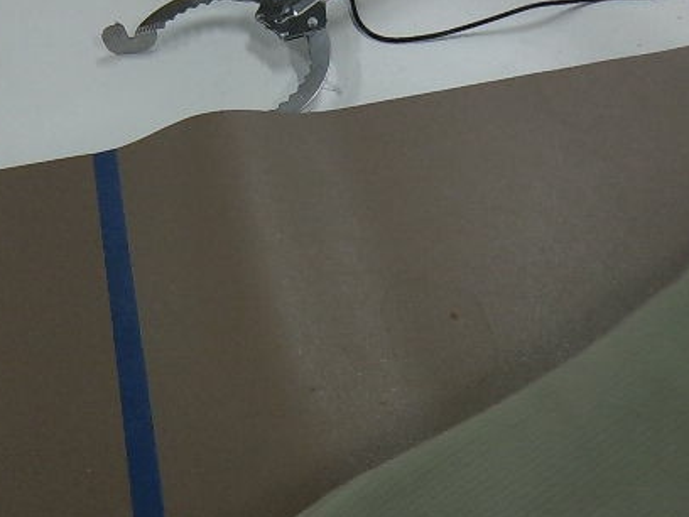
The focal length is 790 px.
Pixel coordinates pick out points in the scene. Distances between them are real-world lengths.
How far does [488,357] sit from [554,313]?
0.109 feet

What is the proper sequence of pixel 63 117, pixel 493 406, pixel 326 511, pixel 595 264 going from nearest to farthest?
pixel 326 511 → pixel 493 406 → pixel 595 264 → pixel 63 117

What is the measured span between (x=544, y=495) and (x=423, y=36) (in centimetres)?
37.2

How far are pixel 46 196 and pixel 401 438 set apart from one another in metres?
0.18

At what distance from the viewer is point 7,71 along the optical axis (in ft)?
1.73

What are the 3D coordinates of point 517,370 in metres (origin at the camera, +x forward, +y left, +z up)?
(0.285, -0.063, -0.041)

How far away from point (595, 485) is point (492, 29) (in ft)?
1.24

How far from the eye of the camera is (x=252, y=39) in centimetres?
54.3

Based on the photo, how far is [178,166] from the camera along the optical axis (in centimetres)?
33.9

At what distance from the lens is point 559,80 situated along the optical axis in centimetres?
37.1

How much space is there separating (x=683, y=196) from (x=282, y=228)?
0.17 metres

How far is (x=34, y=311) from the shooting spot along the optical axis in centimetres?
29.9

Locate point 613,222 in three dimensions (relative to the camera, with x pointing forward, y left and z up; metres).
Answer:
(0.324, -0.111, 0.015)

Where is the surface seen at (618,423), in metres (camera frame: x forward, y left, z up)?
(0.272, -0.096, -0.058)

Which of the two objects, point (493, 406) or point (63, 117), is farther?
point (63, 117)

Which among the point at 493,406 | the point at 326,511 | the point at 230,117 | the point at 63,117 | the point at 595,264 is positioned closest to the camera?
the point at 326,511

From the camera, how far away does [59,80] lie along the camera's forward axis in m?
0.52

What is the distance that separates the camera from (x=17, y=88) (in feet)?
1.70

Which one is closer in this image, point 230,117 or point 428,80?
point 230,117

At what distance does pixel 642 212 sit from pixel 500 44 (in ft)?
0.83

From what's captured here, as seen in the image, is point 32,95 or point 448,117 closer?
point 448,117

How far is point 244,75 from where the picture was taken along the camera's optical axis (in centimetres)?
52.4

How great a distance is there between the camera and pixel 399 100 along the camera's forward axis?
0.36m
